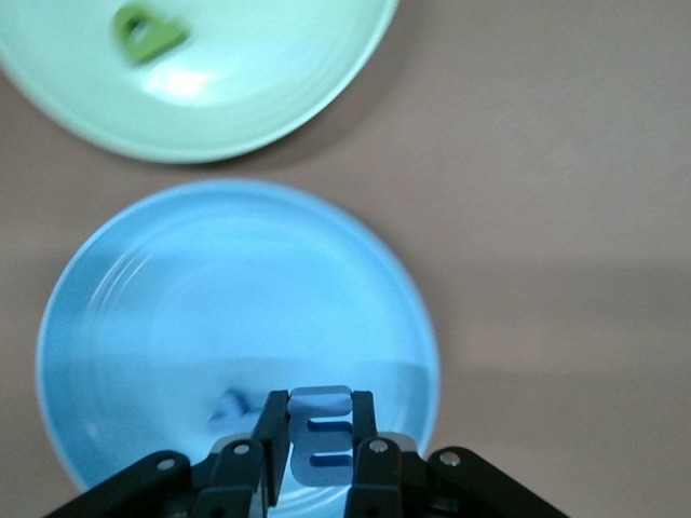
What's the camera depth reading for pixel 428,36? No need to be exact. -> 21 centimetres
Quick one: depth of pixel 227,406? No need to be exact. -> 23 centimetres
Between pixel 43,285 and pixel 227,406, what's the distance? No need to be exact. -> 12 centimetres
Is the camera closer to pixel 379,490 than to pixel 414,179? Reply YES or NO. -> YES
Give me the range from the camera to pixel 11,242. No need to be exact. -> 23 centimetres
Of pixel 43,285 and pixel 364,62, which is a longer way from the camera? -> pixel 43,285
